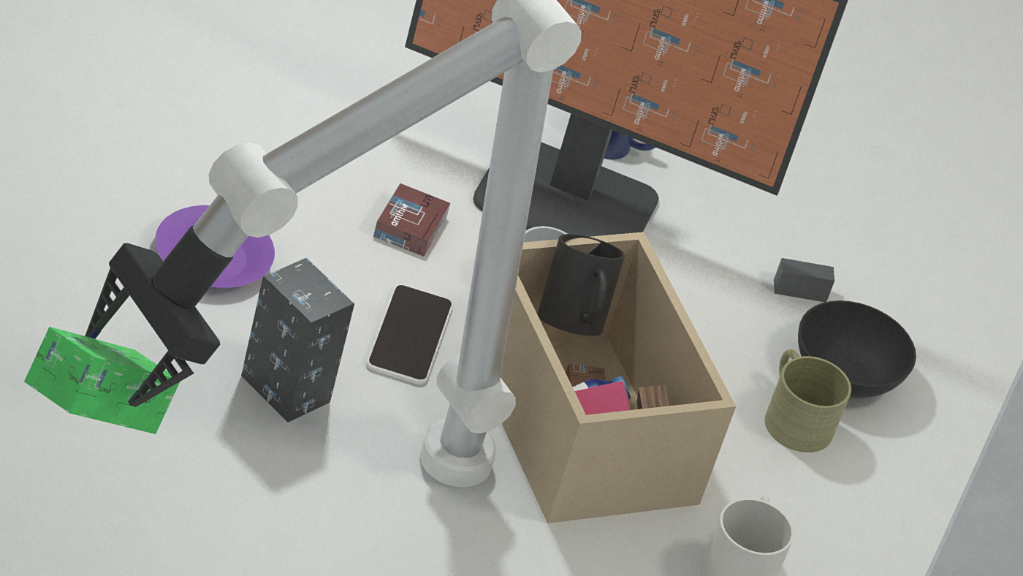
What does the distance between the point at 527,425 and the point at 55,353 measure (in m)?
0.700

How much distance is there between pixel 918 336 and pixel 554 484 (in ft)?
2.156

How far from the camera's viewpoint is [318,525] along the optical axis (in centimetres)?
364.0

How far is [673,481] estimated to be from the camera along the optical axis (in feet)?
12.291

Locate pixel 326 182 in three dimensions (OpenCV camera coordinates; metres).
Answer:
(-0.239, -0.136, 4.080)

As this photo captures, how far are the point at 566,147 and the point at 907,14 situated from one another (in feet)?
2.488

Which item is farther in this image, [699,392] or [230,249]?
[699,392]

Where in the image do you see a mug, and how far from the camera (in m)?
(807, 403), 3.851 m

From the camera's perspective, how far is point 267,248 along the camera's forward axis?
3.936 meters

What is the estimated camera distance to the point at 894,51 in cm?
455.5

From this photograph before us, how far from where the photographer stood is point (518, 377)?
12.353ft

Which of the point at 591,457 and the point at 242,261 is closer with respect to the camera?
the point at 591,457

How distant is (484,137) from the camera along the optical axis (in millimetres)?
4216

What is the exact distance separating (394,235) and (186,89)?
37.1 cm

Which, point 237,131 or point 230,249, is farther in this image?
point 237,131

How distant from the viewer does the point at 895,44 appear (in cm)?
456.8

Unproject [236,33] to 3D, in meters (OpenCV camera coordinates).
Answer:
(-0.371, -0.344, 4.264)

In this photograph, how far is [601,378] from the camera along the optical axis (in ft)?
12.674
